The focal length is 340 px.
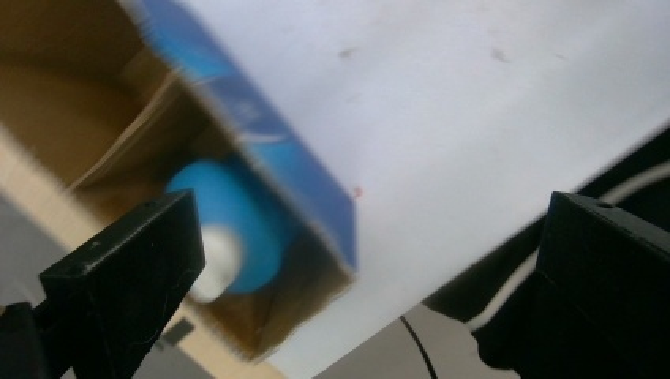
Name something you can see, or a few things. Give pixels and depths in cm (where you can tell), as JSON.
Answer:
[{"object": "box", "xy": [269, 149]}, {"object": "bottle", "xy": [237, 229], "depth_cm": 18.5}]

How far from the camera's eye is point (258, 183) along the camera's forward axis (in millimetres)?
225

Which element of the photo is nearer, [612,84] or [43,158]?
[43,158]

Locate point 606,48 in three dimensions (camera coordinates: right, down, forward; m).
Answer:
(0.254, -0.133, 0.319)

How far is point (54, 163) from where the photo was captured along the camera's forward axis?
0.20 metres

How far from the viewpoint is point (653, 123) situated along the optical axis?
33.6cm

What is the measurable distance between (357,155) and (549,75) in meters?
0.20

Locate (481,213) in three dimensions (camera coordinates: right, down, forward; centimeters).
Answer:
(15.4, 2.6, 36.3)

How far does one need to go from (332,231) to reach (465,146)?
0.20 meters

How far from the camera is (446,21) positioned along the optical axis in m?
0.32

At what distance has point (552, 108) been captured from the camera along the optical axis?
0.33m

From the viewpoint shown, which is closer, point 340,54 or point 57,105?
point 57,105

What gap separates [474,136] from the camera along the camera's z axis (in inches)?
13.48

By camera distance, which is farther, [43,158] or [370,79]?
[370,79]

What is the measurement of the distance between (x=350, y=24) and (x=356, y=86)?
5.6 cm

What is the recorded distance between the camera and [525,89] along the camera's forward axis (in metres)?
0.33

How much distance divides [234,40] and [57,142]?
179 millimetres

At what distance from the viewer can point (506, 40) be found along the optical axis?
1.048 feet
